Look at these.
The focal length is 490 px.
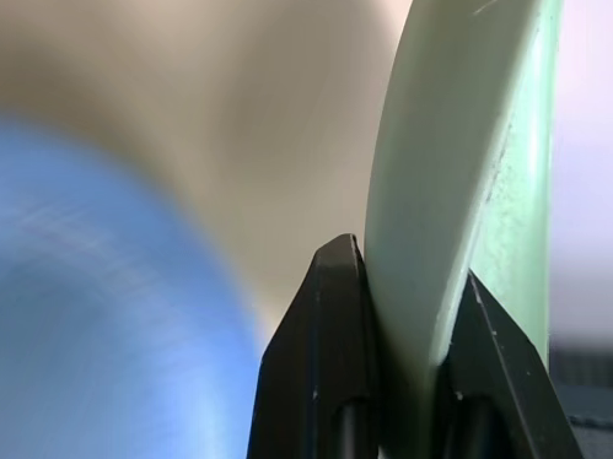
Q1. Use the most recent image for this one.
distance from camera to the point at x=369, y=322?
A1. 6.6cm

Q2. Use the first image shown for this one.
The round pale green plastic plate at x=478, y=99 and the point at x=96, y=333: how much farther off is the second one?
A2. 10.1cm

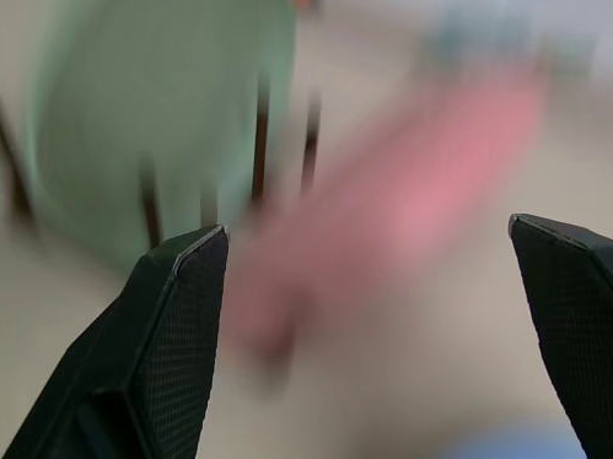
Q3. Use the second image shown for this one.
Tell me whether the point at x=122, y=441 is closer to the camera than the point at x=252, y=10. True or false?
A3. true

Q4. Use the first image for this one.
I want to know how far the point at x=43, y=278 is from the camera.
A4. 14.5cm

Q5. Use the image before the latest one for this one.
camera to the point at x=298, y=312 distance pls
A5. 6.8cm

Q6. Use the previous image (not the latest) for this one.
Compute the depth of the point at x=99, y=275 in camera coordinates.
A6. 15.8cm

